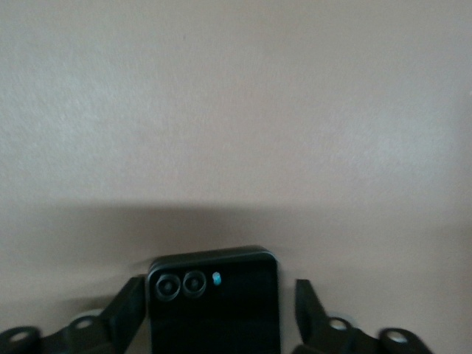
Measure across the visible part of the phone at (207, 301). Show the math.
True size ≈ 6.5 cm
Edge pixels: (148, 304), (278, 299)
Apparent size = √((278 - 148)² + (304 - 299)²) = 130 px
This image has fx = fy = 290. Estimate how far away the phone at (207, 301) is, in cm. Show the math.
Distance from the camera = focal length × true size / apparent size = 290 × 6.5 / 130 = 14.5 cm
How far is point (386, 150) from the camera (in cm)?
19.6
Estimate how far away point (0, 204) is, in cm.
13.3
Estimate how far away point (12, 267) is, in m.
0.135
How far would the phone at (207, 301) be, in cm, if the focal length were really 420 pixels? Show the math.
Distance from the camera = focal length × true size / apparent size = 420 × 6.5 / 130 = 21.0 cm
